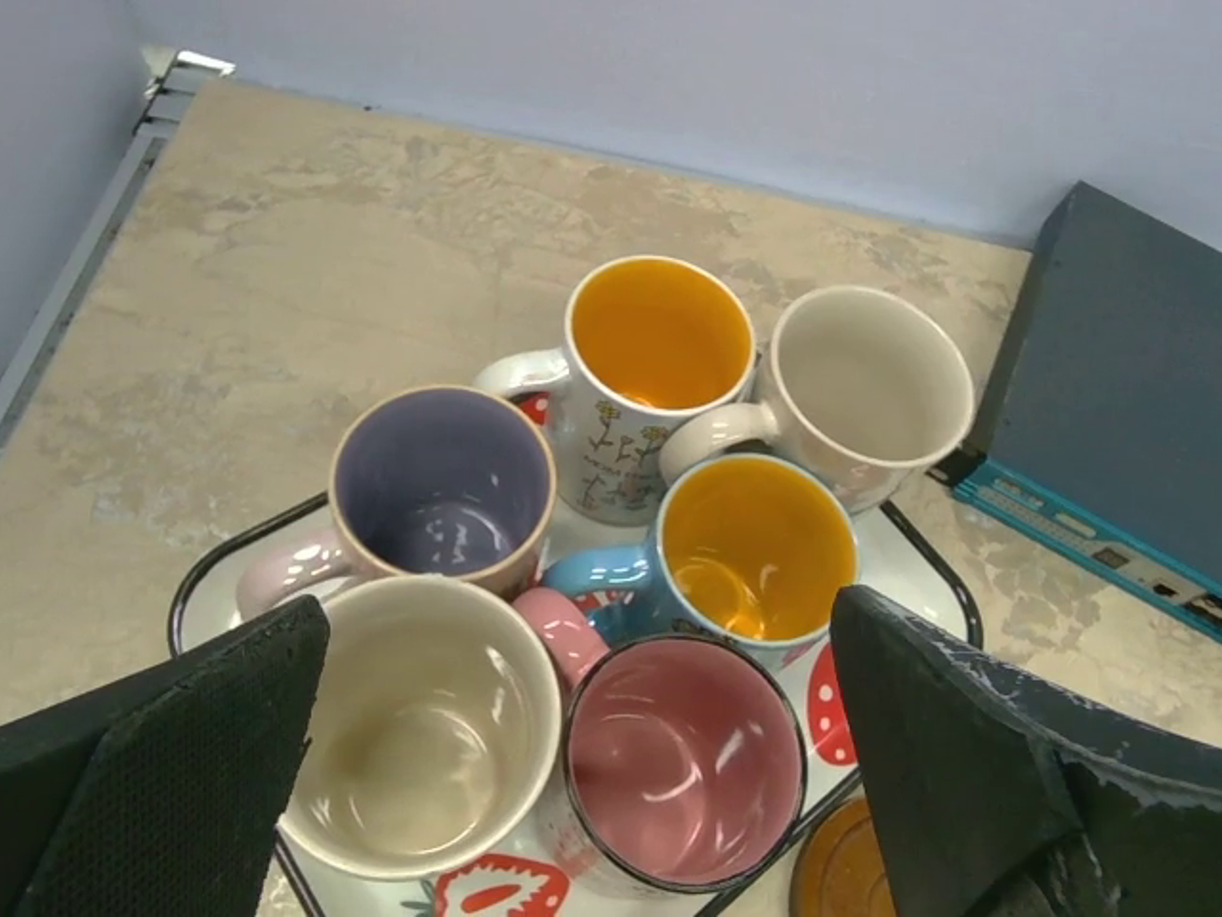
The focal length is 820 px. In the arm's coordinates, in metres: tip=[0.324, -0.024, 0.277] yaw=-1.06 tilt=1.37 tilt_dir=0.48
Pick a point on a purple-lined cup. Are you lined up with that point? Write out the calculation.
Purple-lined cup: pixel (443, 478)
Spot straight below the gripper: (520, 763)
Offset right in the image: about -0.041 m
Offset up in the image: about 0.141 m
Image right, in the arm's axes = (cos(yaw), sin(yaw)) = (cos(-1.06), sin(-1.06)) = (0.489, -0.872)
Image up, in the arm's axes = (-sin(yaw), cos(yaw)) = (0.872, 0.489)
Move = offset right * image right + offset up * image up = -0.041 * (0.489, -0.872) + 0.141 * (0.872, 0.489) = (0.103, 0.105) m
Goal = tip + move = (0.324, -0.024) + (0.103, 0.105) = (0.427, 0.081) m
Distance to move = sqrt(0.103^2 + 0.105^2) = 0.147 m
Lined up (within 0.02 m)? 0.147 >= 0.02, so no
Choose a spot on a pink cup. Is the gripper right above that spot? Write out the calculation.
Pink cup: pixel (673, 801)
Spot straight below the gripper: (520, 763)
Offset right in the image: about 0.075 m
Offset up in the image: about 0.006 m (measured in the arm's xy plane; from this camera angle, the point appears below the landing spot)
Image right, in the arm's axes = (cos(yaw), sin(yaw)) = (cos(-1.06), sin(-1.06)) = (0.489, -0.872)
Image up, in the arm's axes = (-sin(yaw), cos(yaw)) = (0.872, 0.489)
Move = offset right * image right + offset up * image up = 0.075 * (0.489, -0.872) + 0.006 * (0.872, 0.489) = (0.042, -0.062) m
Goal = tip + move = (0.324, -0.024) + (0.042, -0.062) = (0.366, -0.086) m
Distance to move = sqrt(0.042^2 + (-0.062)^2) = 0.075 m
Lined up (within 0.02 m)? 0.075 >= 0.02, so no
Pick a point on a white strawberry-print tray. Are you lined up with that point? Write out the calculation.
White strawberry-print tray: pixel (510, 874)
Spot straight below the gripper: (520, 763)
Offset right in the image: about 0.006 m
Offset up in the image: about -0.024 m
Image right, in the arm's axes = (cos(yaw), sin(yaw)) = (cos(-1.06), sin(-1.06)) = (0.489, -0.872)
Image up, in the arm's axes = (-sin(yaw), cos(yaw)) = (0.872, 0.489)
Move = offset right * image right + offset up * image up = 0.006 * (0.489, -0.872) + (-0.024) * (0.872, 0.489) = (-0.018, -0.017) m
Goal = tip + move = (0.324, -0.024) + (-0.018, -0.017) = (0.306, -0.041) m
Distance to move = sqrt((-0.018)^2 + (-0.017)^2) = 0.025 m
Lined up (within 0.02 m)? 0.025 >= 0.02, so no
